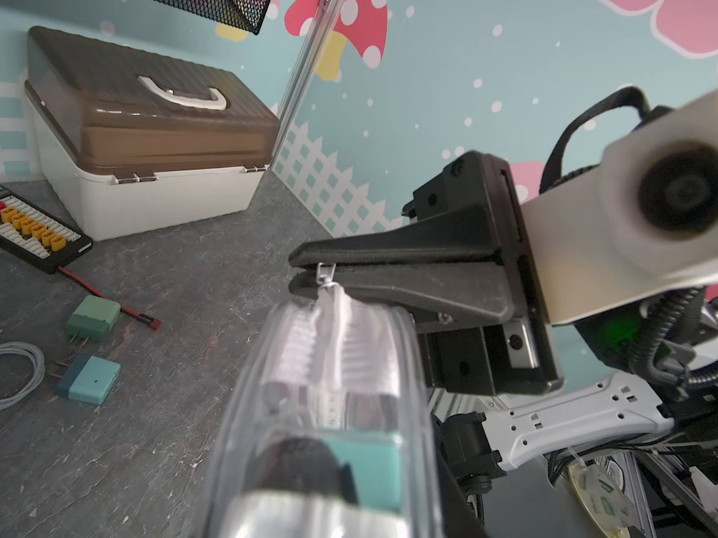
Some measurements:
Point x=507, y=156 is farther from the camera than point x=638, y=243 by 20.6 inches.
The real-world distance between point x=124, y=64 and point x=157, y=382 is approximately 16.3 inches.
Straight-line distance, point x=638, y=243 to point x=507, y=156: 23.6 inches.
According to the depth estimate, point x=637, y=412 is 14.8 inches from the camera.
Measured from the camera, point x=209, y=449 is 14.5 inches away.
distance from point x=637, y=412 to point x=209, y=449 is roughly 20.1 inches
